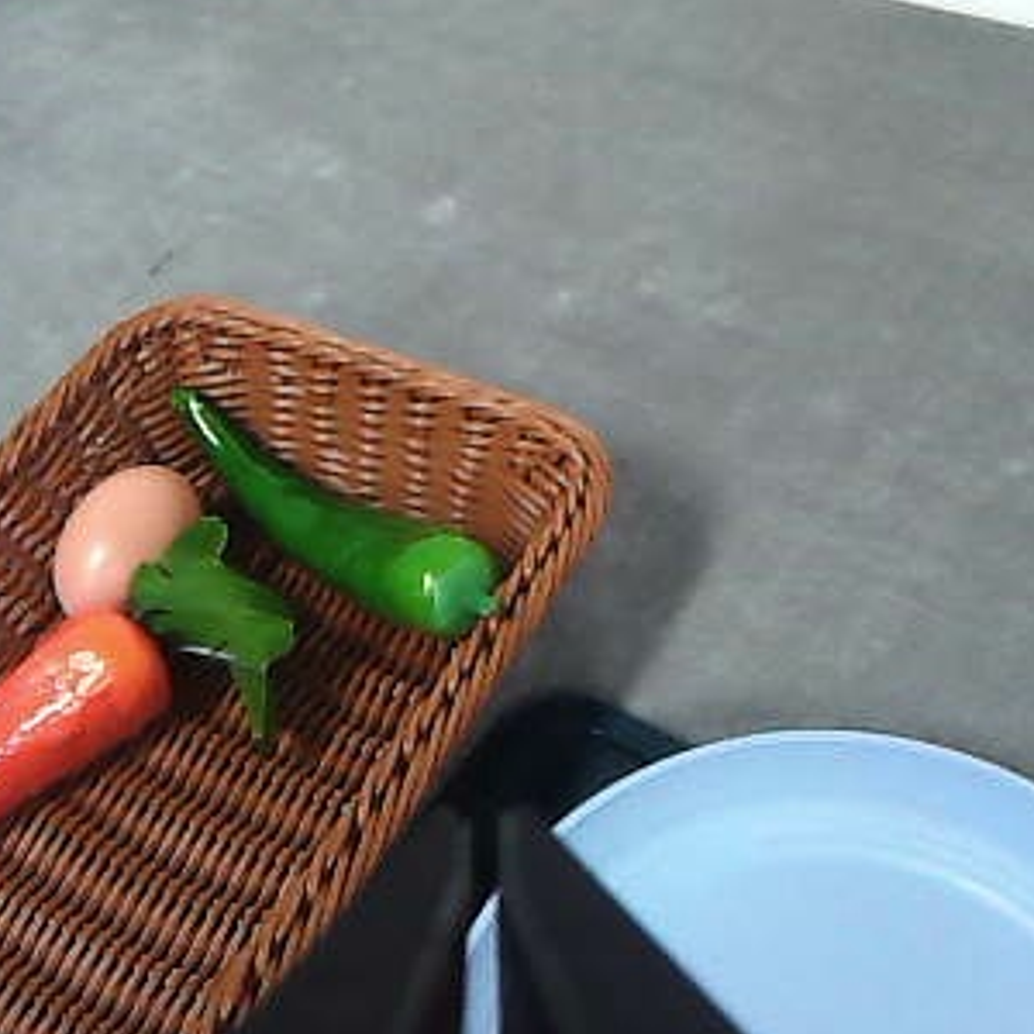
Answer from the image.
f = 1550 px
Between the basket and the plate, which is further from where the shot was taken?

The basket

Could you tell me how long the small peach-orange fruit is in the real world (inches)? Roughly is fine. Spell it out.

Two inches

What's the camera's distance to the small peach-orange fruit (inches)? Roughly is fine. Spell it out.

Nineteen inches

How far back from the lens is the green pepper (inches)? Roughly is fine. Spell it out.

Nineteen inches

